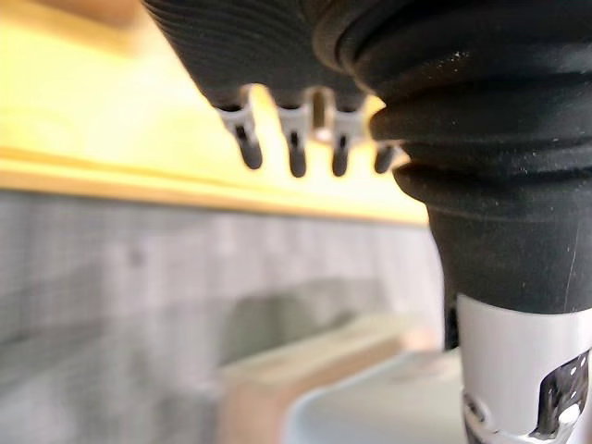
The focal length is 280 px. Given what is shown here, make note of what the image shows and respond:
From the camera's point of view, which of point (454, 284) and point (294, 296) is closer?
point (454, 284)

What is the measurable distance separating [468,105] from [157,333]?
0.500 m

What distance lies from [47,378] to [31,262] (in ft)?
0.483

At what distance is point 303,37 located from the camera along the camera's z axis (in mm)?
63

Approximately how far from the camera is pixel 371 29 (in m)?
0.051

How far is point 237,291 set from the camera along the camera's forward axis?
0.520 m

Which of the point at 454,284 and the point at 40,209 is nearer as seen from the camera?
the point at 454,284

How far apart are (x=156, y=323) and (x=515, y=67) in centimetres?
50.4

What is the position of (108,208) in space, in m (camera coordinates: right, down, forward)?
(-0.288, -0.030, 0.404)

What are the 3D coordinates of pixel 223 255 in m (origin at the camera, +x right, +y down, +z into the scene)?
(-0.152, 0.048, 0.510)

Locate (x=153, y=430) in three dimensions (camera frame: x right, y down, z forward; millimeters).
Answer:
(-220, 288, 395)

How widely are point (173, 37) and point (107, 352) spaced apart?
46.1 centimetres

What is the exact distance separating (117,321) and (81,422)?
4.92 inches

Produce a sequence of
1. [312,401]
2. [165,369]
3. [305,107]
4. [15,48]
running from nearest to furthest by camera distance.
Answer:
[305,107]
[15,48]
[312,401]
[165,369]

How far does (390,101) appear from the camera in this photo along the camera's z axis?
66 millimetres

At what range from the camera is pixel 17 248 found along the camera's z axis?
0.348 meters

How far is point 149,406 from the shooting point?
401 mm

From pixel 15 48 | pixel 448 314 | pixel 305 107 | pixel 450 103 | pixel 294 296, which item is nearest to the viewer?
pixel 450 103

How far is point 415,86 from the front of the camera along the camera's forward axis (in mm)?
52

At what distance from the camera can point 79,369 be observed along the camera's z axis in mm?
359

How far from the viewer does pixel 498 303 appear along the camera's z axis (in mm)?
62

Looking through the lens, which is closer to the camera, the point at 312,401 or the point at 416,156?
the point at 416,156

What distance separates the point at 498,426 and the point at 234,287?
489 millimetres
